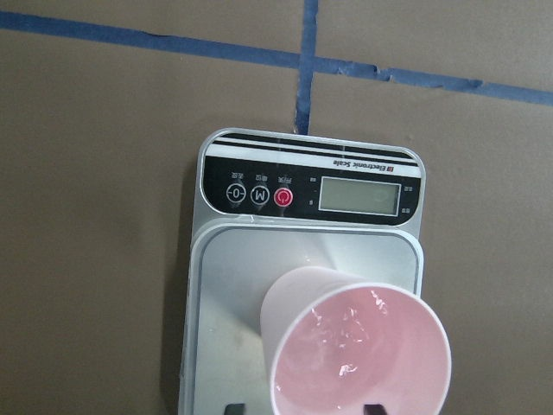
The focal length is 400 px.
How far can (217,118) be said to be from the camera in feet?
0.841

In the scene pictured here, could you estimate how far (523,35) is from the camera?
11.68 inches

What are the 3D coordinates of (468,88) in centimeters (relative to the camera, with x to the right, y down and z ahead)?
(13.9, -8.8, 29.2)

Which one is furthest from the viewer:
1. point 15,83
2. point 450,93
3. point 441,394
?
point 450,93

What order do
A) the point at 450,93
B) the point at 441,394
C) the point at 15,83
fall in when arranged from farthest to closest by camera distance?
the point at 450,93 > the point at 15,83 > the point at 441,394

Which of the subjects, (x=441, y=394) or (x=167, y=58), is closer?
(x=441, y=394)

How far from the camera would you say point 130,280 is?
0.830ft

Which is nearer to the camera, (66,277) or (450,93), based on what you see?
(66,277)

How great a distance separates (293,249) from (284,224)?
0.052 feet

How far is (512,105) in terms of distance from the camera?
0.300 meters

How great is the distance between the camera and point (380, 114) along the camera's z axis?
279 millimetres

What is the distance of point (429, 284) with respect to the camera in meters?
0.299

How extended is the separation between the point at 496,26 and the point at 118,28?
0.856 ft

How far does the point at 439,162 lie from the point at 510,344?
0.519 feet

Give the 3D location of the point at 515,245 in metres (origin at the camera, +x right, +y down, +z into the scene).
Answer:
(0.185, 0.028, 0.311)

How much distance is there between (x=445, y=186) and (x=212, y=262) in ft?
0.587

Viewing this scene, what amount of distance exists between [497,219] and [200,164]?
22.6 cm

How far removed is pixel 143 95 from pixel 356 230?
0.506ft

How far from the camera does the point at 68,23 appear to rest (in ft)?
0.770

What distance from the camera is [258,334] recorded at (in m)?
0.239

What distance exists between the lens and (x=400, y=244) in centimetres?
25.3

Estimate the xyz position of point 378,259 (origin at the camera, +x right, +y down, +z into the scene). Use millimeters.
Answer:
(63, 31, 251)
